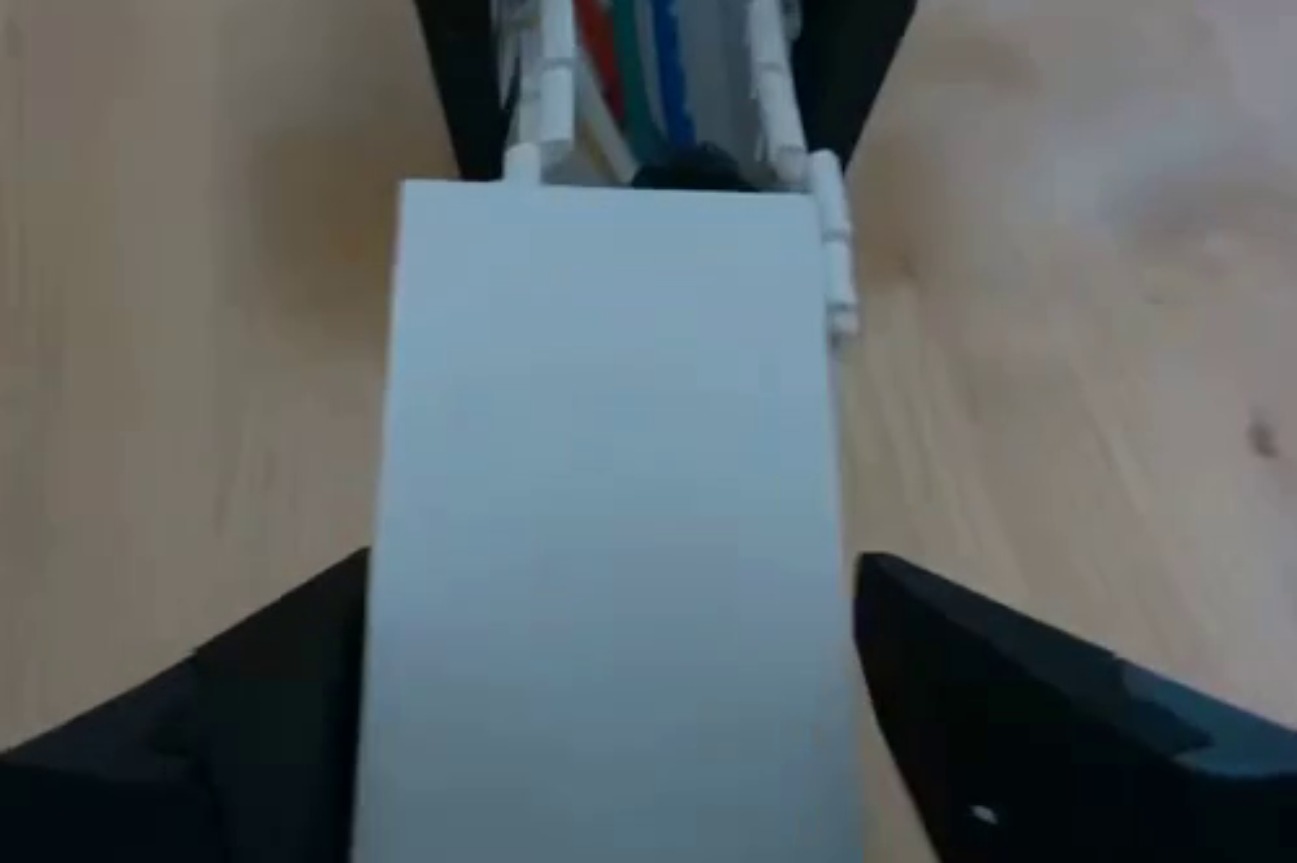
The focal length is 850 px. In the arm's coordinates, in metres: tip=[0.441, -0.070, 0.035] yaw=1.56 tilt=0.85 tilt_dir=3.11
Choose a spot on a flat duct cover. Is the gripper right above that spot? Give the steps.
Flat duct cover: at (606, 518)
Going straight down, the gripper lands at: (621, 589)
Error right in the image ≈ -0.005 m
Error up in the image ≈ -0.003 m
Image right, in the arm's axes = (cos(yaw), sin(yaw)) = (cos(1.56), sin(1.56)) = (0.011, 1.000)
Image up, in the arm's axes = (-sin(yaw), cos(yaw)) = (-1.000, 0.011)
Move = error right * image right + error up * image up = -0.005 * (0.011, 1.000) + (-0.003) * (-1.000, 0.011) = (0.003, -0.005) m
New position = tip + move = (0.441, -0.070) + (0.003, -0.005) = (0.444, -0.075) m
Distance to move = sqrt(0.003^2 + (-0.005)^2) = 0.006 m
Lined up (within 0.02 m)? 0.006 < 0.02, so yes
